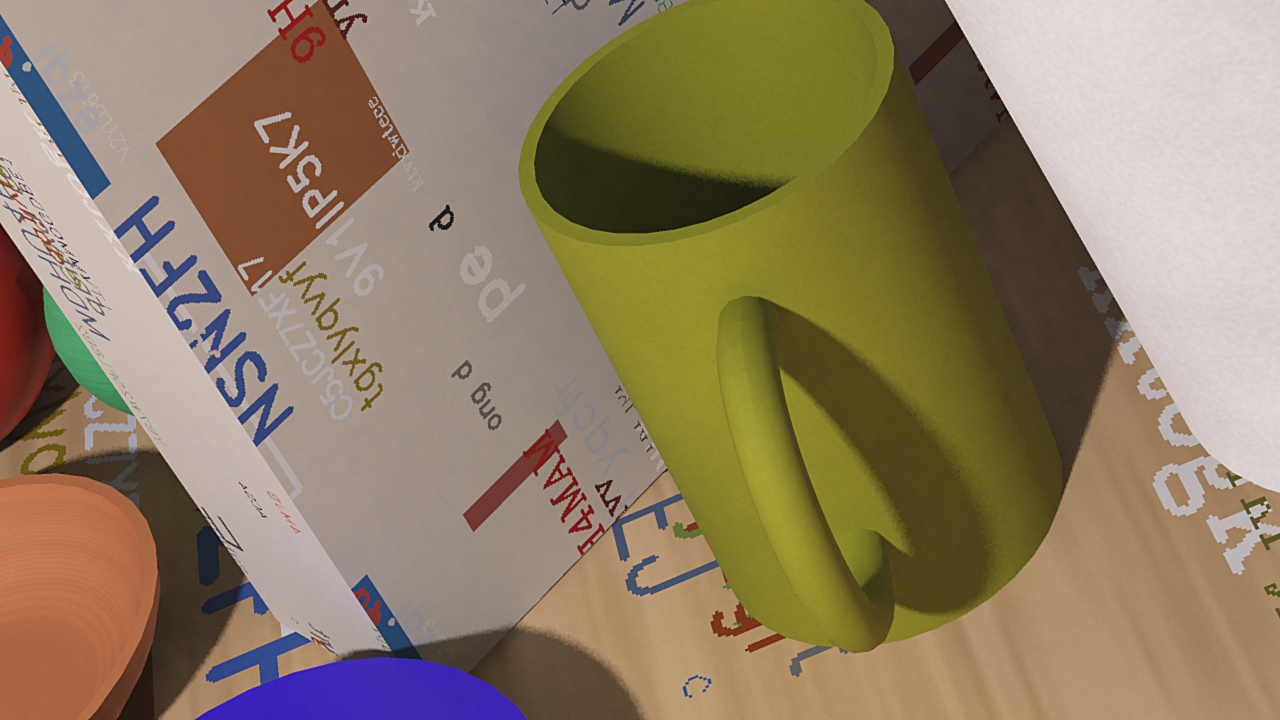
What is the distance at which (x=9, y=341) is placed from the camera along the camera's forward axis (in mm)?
635

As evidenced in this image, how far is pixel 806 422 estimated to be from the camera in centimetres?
47.3

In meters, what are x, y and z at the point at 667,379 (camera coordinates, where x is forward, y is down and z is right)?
(0.475, 0.003, 0.005)

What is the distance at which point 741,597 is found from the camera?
525 mm

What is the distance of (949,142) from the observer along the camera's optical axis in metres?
0.599

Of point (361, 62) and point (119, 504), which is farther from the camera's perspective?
point (119, 504)

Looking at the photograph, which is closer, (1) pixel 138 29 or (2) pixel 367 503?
(1) pixel 138 29

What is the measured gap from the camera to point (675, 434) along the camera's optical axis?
48.8 cm

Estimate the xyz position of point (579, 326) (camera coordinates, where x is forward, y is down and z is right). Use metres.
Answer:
(0.540, -0.007, -0.012)

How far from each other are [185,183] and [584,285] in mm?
70

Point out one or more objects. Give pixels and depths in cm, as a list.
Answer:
- mug (800, 304): 45.8 cm

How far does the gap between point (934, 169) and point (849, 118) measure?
0.036 meters

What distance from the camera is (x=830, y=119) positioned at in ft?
1.666

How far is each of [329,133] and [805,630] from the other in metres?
0.127

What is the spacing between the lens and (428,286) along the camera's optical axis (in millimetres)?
512

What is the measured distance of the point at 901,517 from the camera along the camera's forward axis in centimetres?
49.0

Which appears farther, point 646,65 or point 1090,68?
point 646,65

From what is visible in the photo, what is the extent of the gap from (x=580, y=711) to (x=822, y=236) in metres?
0.122
